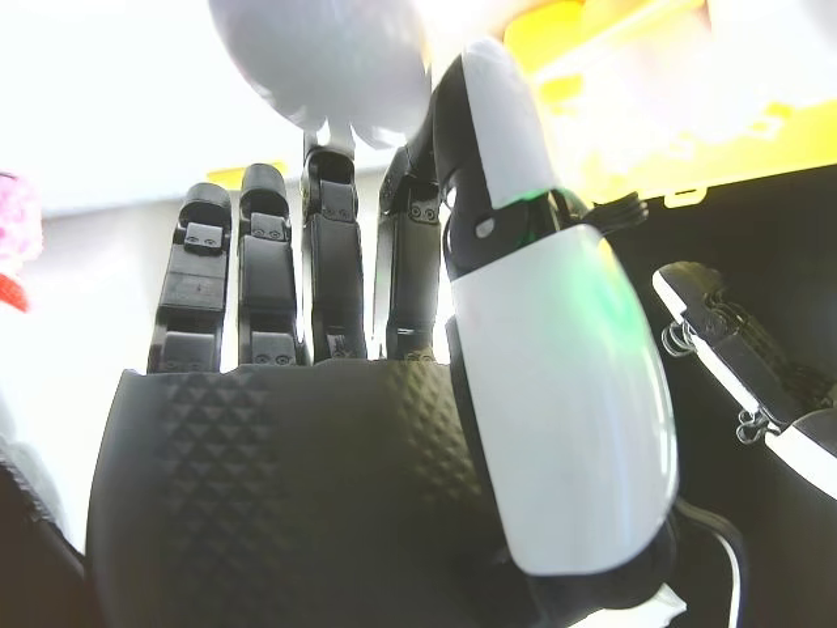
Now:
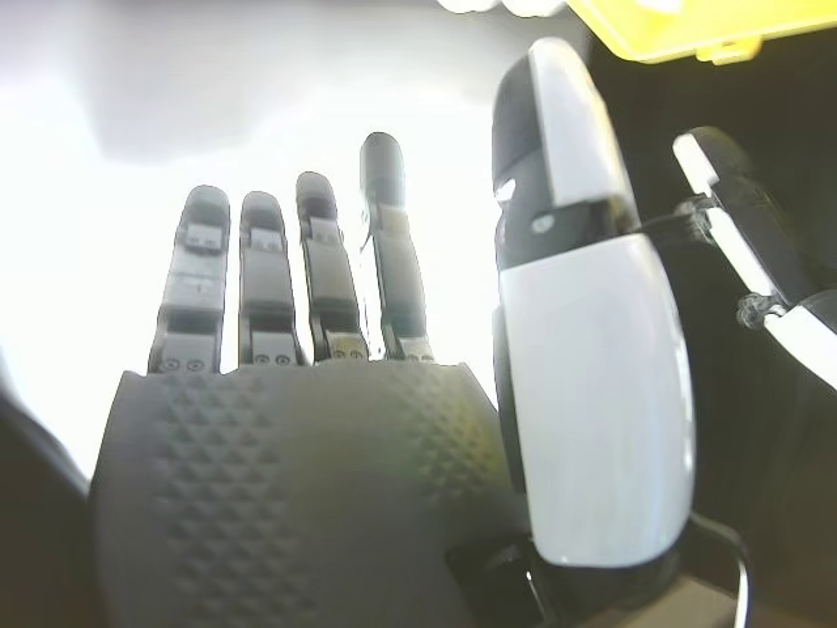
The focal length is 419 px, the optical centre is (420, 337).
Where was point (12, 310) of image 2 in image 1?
[66, 464]
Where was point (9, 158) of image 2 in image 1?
[67, 338]
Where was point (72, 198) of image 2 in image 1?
[118, 362]
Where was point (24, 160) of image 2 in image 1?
[78, 337]
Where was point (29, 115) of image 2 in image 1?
[83, 302]
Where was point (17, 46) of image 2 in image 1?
[74, 251]
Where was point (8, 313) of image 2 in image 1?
[63, 466]
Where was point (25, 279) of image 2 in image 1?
[78, 435]
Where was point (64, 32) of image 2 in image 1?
[111, 234]
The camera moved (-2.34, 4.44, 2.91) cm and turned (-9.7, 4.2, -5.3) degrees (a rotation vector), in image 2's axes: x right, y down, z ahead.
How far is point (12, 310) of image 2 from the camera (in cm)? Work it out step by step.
Match in image 1: (66, 464)
Lens distortion: too large to triangulate
Depth ≈ 31.4 cm
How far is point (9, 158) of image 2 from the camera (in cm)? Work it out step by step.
Match in image 1: (67, 338)
Lens distortion: too large to triangulate
Depth ≈ 27.4 cm
